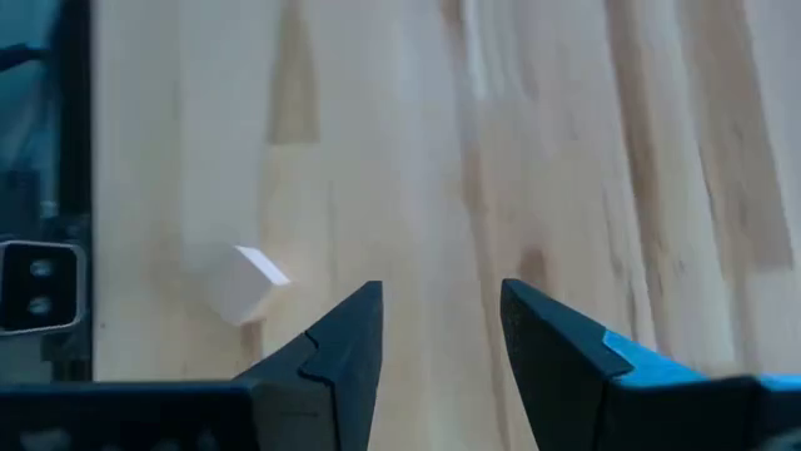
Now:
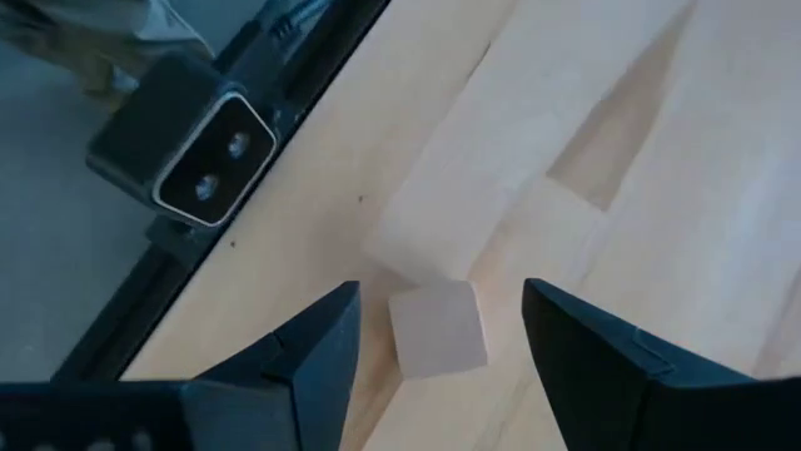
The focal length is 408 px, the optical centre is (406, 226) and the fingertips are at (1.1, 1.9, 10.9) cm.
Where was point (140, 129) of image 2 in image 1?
out of view
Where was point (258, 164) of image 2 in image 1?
[73, 269]
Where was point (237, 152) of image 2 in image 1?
[47, 272]
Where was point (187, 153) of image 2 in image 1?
[4, 293]
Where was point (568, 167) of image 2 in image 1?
[280, 127]
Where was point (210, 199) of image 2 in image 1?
[53, 310]
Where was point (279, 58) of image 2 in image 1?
[39, 194]
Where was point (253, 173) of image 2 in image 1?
[74, 276]
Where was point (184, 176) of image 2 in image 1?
[15, 308]
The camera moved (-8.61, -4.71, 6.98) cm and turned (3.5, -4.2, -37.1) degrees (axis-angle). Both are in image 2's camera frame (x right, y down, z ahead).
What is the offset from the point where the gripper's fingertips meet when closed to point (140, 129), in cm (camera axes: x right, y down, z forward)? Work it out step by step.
Match in image 1: out of view, so can't triangulate
Depth by eye ≈ 12.5 cm
Right of the camera ≈ -8.3 cm
Down from the camera ≈ -3.0 cm
Offset = (right, down, depth) - fingertips = (-8.3, -3.0, 12.5) - (1.1, 1.9, 10.9) = (-9.4, -4.9, 1.6) cm
If I closed now, would that point be between the fingertips? no
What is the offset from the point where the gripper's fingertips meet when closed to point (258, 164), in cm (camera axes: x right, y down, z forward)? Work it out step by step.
Match in image 1: (73, 269)
Lens distortion: small
With the camera's turn undone = (73, 269) rotated by (-3.5, 4.2, 37.1) degrees = (151, 101)
Shift in x = 151 - 258 = -107 px
Pixels from centre = 151 - 406 = -255 px
Depth = (focal length × move right - pixels from centre × move ahead) / shift = (408 × (-8.61) - (-255) × 6.98) / (-107) = (-3512.88 - (-1779.9)) / (-107) = -1732.98 / (-107) = 16.2 cm
Right of the camera = (x - centre x) × depth / focal length = (258 - 406) × 16.2 / 408 = -5.9 cm
Down from the camera = (y - centre y) × depth / focal length = (164 - 226) × 16.2 / 408 = -2.5 cm
Offset = (right, down, depth) - fingertips = (-5.9, -2.5, 16.2) - (1.1, 1.9, 10.9) = (-7.0, -4.4, 5.3) cm
If I closed now, would that point be between the fingertips? no
